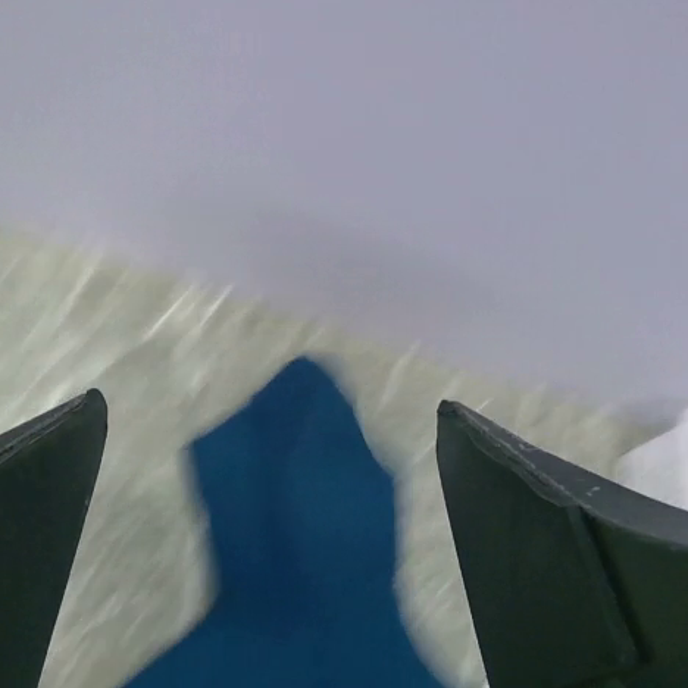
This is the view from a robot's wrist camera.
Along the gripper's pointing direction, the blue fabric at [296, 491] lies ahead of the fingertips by 11.8 cm.
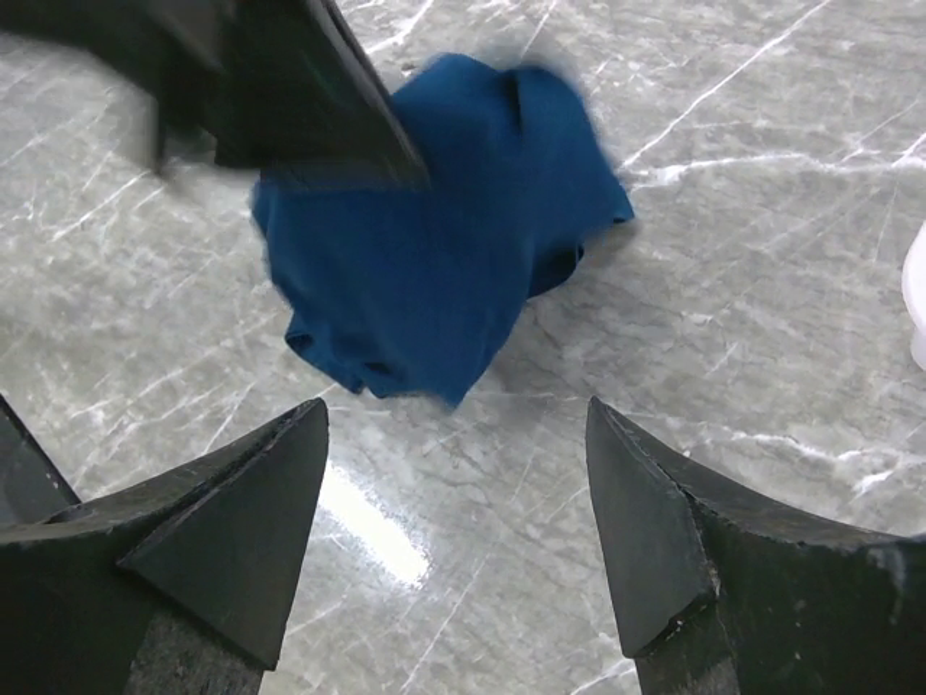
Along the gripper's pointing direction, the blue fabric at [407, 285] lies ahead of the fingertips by 10.9 cm.
